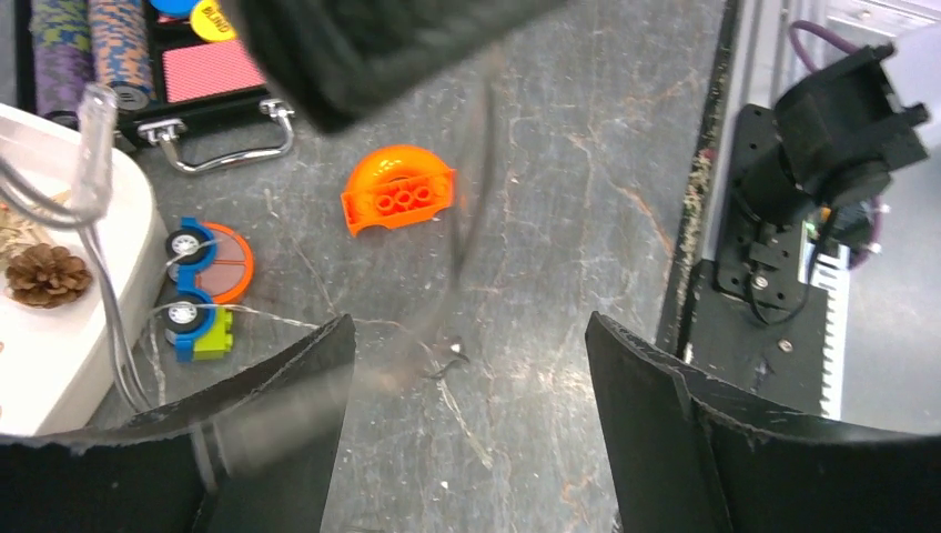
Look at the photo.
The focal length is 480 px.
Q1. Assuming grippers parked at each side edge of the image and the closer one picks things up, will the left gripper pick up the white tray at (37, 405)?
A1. Yes

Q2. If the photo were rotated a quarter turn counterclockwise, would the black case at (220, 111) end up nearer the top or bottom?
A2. Bottom

